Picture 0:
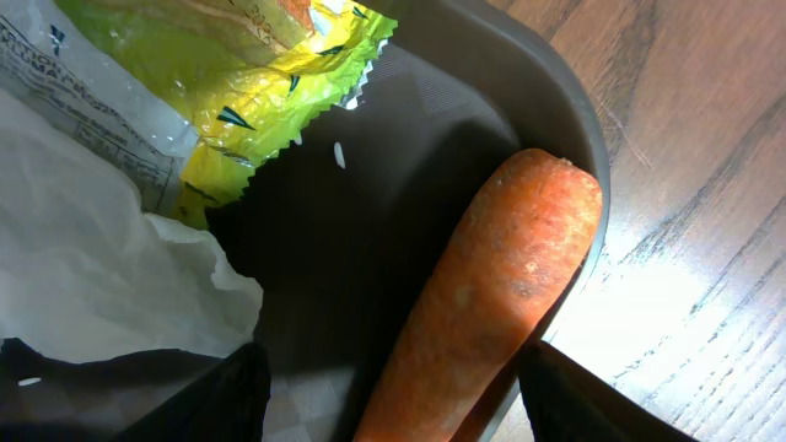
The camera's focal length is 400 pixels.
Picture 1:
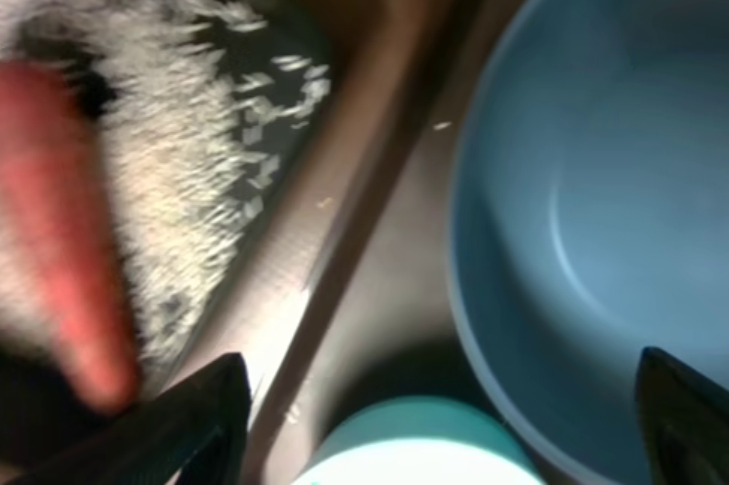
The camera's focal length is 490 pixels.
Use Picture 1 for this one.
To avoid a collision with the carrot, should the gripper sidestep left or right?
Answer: right
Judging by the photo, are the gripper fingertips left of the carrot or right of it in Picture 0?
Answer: left
